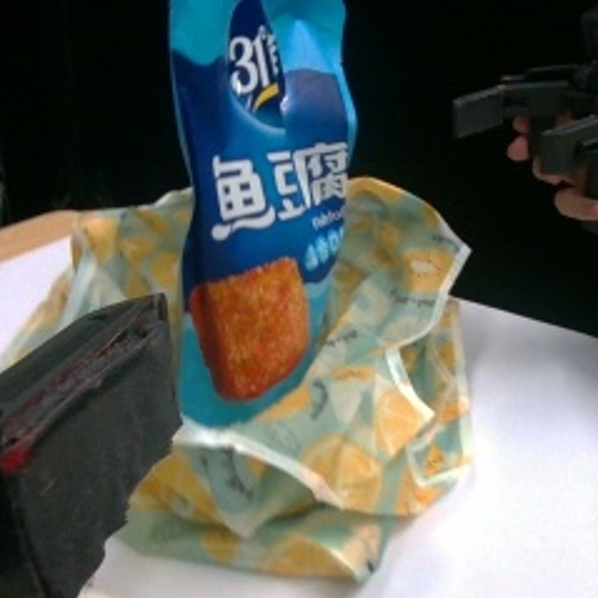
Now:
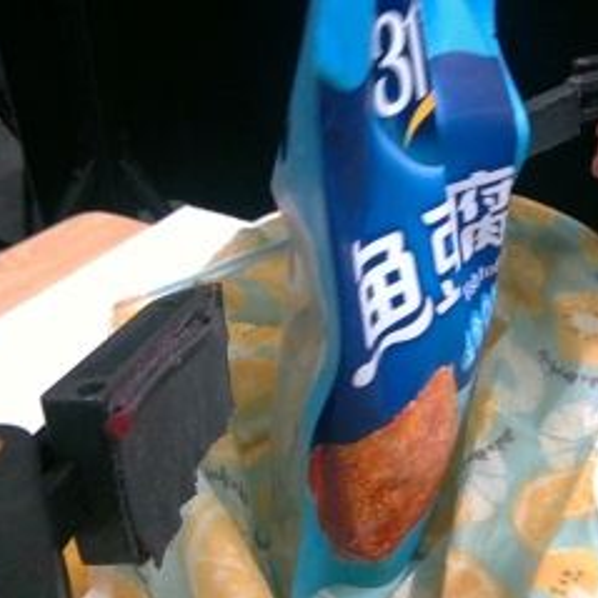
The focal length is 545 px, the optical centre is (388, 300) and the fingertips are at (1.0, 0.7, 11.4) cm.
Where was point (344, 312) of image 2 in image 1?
[200, 189]
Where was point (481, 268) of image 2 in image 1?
[329, 212]
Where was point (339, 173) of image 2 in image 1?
[199, 110]
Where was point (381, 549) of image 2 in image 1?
[248, 389]
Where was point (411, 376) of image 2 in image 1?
[259, 251]
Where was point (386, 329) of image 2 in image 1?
[239, 215]
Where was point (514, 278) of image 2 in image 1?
[381, 246]
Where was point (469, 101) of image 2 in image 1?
[313, 99]
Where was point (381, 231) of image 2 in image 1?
[235, 156]
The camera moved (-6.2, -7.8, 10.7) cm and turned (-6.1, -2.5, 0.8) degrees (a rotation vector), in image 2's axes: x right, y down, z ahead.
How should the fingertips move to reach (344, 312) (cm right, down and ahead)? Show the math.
In image 1: (200, 189)
Lens distortion: small
Corrected for the turn = (200, 189) rotated by (6.1, 2.5, -0.8) degrees = (220, 132)
Disparity in y = 132 - 312 = -180 px
Pixels from centre = 132 - 300 = -168 px
Depth = (focal length * move down - pixels from centre * move ahead) / disparity = (545 * (-7.8) - (-168) * 10.7) / (-180) = (-4251 - (-1797.6)) / (-180) = -2453.4 / (-180) = 13.6 cm
Right of the camera = (x - centre x) * depth / focal length = (344 - 388) * 13.6 / 545 = -1.1 cm
Down from the camera = (y - centre y) * depth / focal length = (312 - 300) * 13.6 / 545 = 0.3 cm
Offset = (right, down, depth) - fingertips = (-1.1, 0.3, 13.6) - (1.0, 0.7, 11.4) = (-2.1, -0.4, 2.2) cm
Is that point where the fingertips would close? no
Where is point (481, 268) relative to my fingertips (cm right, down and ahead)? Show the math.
In image 1: (329, 212)
Lens distortion: small
Corrected for the turn = (329, 212) rotated by (6.1, 2.5, -0.8) degrees = (350, 152)
Disparity in x = 350 - 481 = -131 px
Pixels from centre = 350 - 388 = -38 px
Depth = (focal length * move right - pixels from centre * move ahead) / disparity = (545 * (-6.2) - (-38) * 10.7) / (-131) = (-3379 - (-406.6)) / (-131) = -2972.4 / (-131) = 22.7 cm
Right of the camera = (x - centre x) * depth / focal length = (481 - 388) * 22.7 / 545 = 3.9 cm
Down from the camera = (y - centre y) * depth / focal length = (268 - 300) * 22.7 / 545 = -1.3 cm
Offset = (right, down, depth) - fingertips = (3.9, -1.3, 22.7) - (1.0, 0.7, 11.4) = (2.9, -2.0, 11.3) cm
Is that point where the fingertips would close? no
